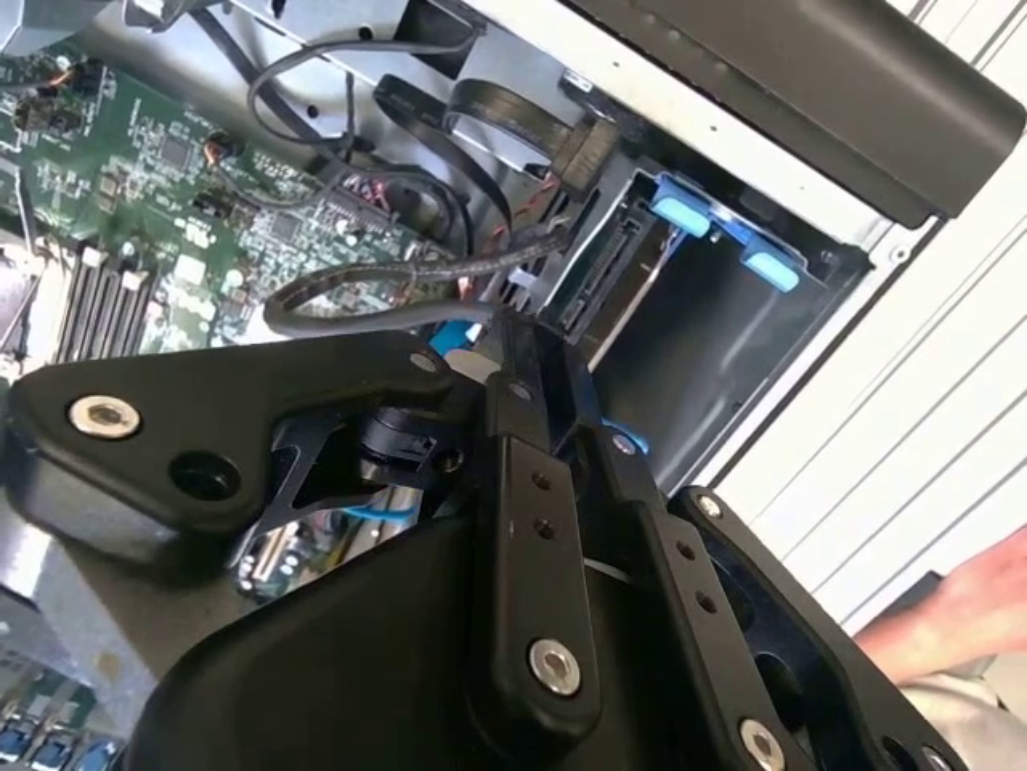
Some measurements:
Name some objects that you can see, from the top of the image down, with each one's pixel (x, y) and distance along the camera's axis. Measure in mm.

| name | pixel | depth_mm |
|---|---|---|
| black cable | [312, 50] | 210 |
| black cable | [491, 105] | 125 |
| green motherboard | [116, 169] | 307 |

